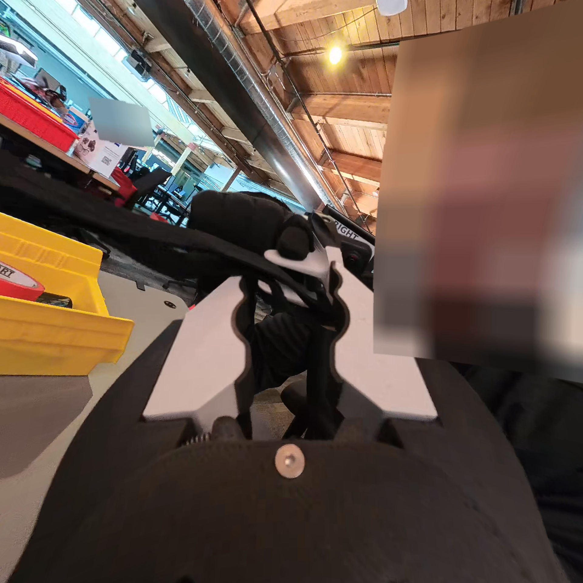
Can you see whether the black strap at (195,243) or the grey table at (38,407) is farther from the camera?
The grey table.
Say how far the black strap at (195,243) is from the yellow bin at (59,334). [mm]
270 mm.
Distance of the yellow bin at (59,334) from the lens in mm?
268 mm.
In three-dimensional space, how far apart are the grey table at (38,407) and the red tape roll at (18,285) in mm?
138 mm.
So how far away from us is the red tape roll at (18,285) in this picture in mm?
280 mm.
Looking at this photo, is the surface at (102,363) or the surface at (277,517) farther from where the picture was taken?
The surface at (102,363).
